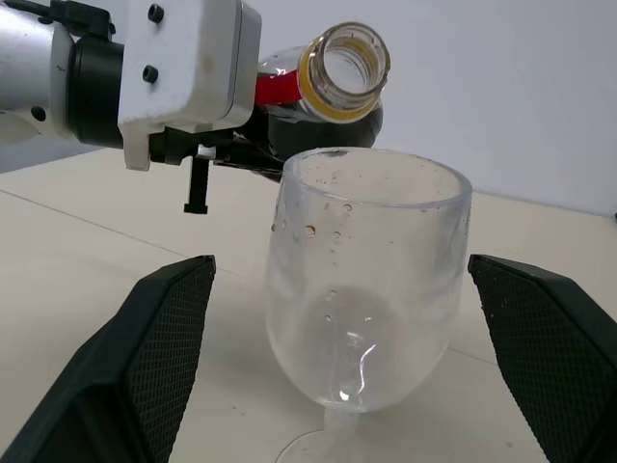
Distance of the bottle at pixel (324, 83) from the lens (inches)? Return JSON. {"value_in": 5.4}
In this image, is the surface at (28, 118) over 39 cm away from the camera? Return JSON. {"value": false}
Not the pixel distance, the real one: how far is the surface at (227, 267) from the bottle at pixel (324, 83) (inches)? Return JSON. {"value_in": 10.7}
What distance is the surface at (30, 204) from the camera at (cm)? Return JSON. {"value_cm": 49.1}
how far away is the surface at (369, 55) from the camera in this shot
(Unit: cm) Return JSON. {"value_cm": 13.8}
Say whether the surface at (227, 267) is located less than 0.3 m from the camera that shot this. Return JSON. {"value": false}
